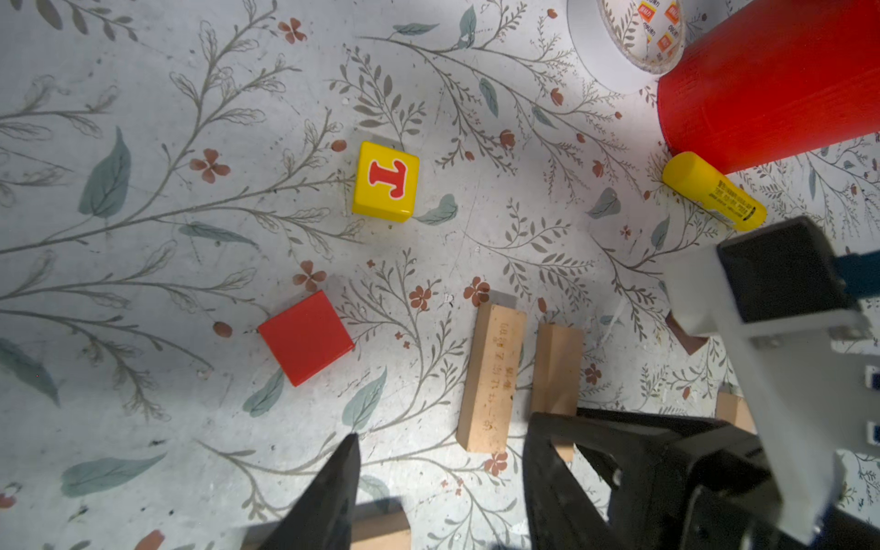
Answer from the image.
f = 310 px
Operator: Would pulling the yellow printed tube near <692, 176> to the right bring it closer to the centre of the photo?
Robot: no
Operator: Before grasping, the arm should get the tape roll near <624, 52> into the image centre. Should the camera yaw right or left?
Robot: right
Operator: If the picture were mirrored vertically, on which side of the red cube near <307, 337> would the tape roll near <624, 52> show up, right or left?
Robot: right
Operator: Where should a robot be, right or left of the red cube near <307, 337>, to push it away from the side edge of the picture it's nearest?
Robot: left
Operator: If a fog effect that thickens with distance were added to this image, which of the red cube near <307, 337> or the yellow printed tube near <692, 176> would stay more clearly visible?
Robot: the red cube
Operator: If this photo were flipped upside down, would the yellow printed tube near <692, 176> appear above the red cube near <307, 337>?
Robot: no
